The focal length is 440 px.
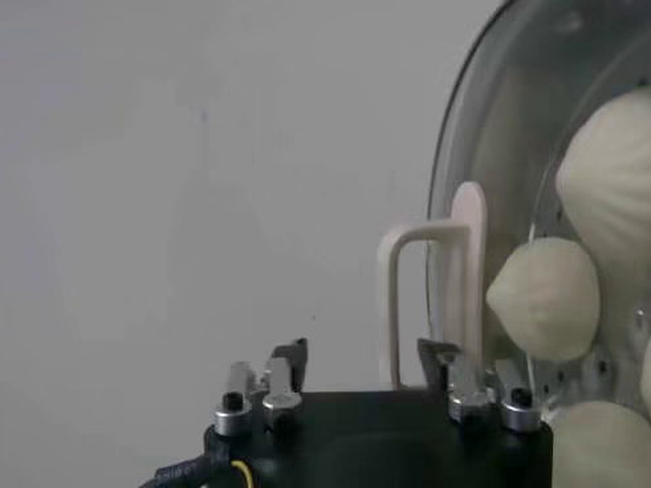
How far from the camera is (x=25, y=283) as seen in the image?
52.1cm

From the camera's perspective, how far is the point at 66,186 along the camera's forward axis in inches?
20.22

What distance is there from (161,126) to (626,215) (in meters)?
0.468

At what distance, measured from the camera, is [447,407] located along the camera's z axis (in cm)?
15.6

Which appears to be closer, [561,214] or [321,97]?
[561,214]

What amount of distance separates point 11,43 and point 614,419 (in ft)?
2.183

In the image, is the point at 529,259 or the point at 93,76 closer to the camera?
the point at 529,259

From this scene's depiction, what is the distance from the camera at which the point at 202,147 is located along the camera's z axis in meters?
0.496

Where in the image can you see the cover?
(536,81)

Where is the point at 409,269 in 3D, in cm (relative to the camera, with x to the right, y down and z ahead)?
(9.7, 3.0, 50.0)

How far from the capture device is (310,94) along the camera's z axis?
0.490 metres

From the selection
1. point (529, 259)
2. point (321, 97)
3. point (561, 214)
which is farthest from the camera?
point (321, 97)

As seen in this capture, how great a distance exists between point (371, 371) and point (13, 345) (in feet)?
1.399

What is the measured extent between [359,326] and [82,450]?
366mm

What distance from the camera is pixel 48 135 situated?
1.679ft

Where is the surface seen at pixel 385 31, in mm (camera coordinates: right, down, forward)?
(67, -238, 486)

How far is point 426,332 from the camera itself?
503mm

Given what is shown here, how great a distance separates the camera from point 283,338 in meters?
0.511
